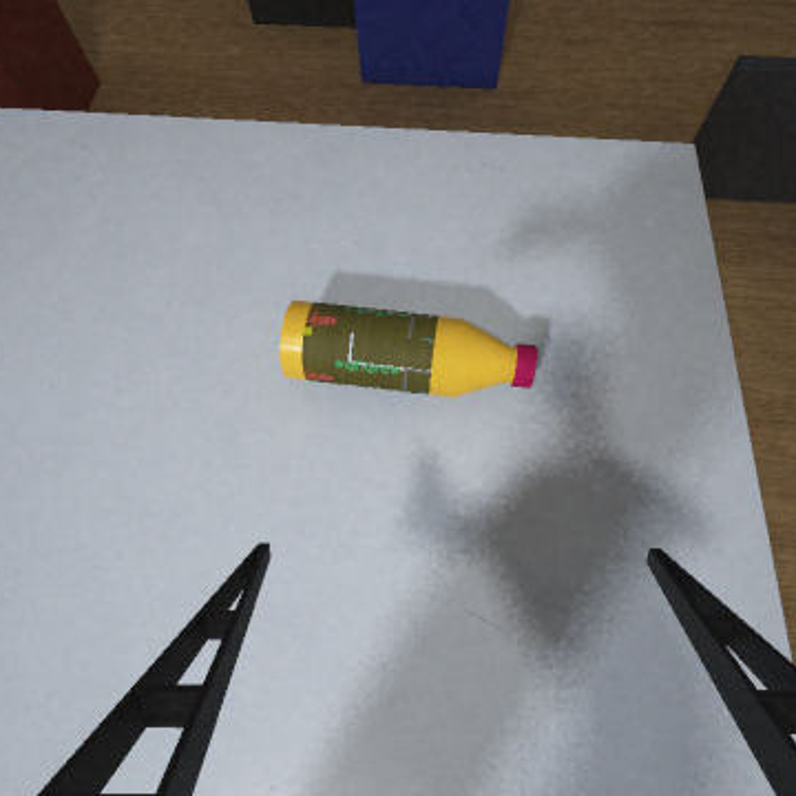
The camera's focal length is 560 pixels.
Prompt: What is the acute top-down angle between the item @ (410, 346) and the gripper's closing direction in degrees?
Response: ~7 degrees

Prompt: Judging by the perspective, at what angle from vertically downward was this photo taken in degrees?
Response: ~25 degrees

